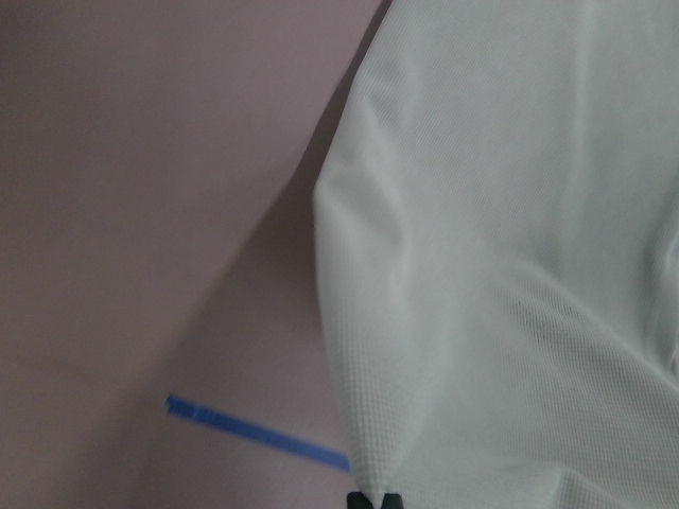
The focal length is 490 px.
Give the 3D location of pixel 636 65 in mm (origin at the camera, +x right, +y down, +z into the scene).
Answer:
(219, -143, 364)

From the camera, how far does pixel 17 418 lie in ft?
0.855

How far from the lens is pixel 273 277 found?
0.975 ft

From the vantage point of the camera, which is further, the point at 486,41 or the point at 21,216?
the point at 486,41

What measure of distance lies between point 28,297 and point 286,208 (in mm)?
146

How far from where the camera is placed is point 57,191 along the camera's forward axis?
0.257 metres

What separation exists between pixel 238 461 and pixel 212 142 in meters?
0.191

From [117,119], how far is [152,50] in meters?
0.042

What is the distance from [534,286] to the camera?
356mm

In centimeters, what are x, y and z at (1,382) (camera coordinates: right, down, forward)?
(-17.7, 6.5, 25.7)

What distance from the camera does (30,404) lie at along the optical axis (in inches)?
10.32

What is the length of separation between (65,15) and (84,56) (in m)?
0.022

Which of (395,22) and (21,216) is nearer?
(21,216)

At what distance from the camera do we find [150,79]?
10.47 inches

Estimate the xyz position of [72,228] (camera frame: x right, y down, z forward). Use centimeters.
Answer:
(-14.2, -1.5, 26.1)

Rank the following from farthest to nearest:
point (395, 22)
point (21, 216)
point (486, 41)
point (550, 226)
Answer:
point (550, 226) → point (486, 41) → point (395, 22) → point (21, 216)

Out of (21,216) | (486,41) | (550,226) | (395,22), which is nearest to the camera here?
(21,216)

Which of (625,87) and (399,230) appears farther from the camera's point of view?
(625,87)

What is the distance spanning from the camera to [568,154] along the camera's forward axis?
0.357 meters

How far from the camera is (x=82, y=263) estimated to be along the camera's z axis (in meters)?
0.264

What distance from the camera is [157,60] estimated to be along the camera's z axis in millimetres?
266

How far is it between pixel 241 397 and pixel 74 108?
184 mm

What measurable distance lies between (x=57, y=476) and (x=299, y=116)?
0.244 m
